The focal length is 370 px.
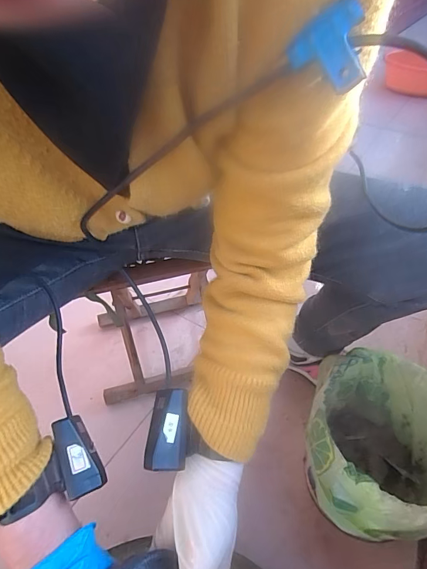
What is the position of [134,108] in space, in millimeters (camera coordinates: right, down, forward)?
(-45, -101, 209)

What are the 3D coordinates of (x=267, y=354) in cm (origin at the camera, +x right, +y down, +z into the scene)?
(5.0, 6.4, 33.4)

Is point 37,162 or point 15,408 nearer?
point 37,162

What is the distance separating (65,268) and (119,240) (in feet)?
0.25

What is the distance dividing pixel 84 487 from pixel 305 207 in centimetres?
30.7

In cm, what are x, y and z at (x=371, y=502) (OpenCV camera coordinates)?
(18.7, 25.8, 43.4)

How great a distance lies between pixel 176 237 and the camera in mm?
486

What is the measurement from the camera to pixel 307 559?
0.55m

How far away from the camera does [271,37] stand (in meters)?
0.18

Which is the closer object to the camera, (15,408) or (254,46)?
(254,46)

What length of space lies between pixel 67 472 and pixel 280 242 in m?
0.28

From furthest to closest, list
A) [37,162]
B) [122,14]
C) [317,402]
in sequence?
[317,402] → [37,162] → [122,14]

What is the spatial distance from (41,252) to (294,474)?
54.5 centimetres

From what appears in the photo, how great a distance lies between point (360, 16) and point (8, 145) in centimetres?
19.7

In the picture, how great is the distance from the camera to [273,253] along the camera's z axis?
0.32 metres

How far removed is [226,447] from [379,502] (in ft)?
0.79

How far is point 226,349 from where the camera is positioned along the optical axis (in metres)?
0.34

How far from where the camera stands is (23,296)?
406 millimetres

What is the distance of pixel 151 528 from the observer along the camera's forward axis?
23.57 inches

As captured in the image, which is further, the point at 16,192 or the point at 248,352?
the point at 248,352

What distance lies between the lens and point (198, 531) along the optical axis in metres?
0.31

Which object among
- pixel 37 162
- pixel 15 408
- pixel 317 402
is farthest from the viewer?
pixel 317 402

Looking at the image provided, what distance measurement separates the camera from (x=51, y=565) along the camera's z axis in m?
0.30
